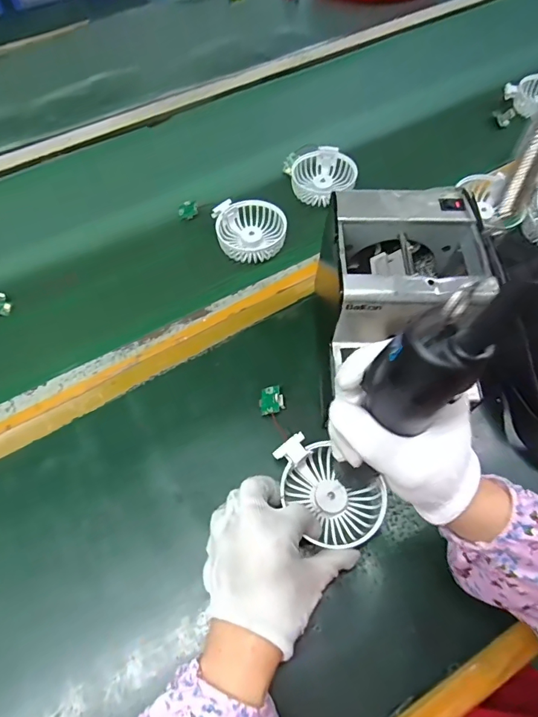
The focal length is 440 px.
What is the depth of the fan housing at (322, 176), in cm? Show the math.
Opposite edges: (287, 171), (358, 171)
Physical size ≈ 9.9 cm
Size in pixels = 358 - 287 = 71 px
Depth = focal length * physical size / size in pixels = 440 * 9.9 / 71 = 61.4 cm
